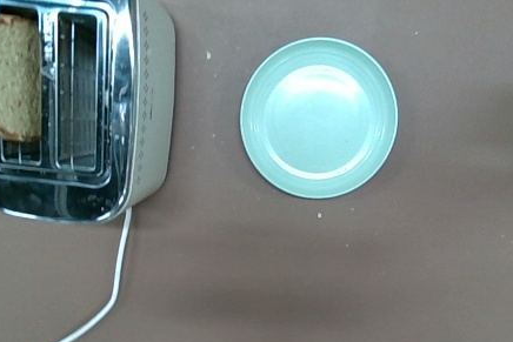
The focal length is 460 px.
Prompt: Determine the physical width of the blue plate at pixel (x=320, y=105). Tell me briefly.
Response: Around 197 millimeters, I'd say.

Prompt: Estimate the distance between the camera and the slice at pixel (x=1, y=61). Tell me briefly.
Response: Approximately 383 millimeters.

Prompt: distance the toaster at pixel (x=98, y=161) and the slice at pixel (x=1, y=61)
Tell me briefly.
Response: Close to 112 millimeters.

Prompt: The toaster is how far from the camera? Tell me briefly.
Response: 430 millimeters, roughly.

Prompt: Tell me the distance from the camera to the blue plate at pixel (x=320, y=105). Tell me briefly.
Response: 582 millimeters from the camera.

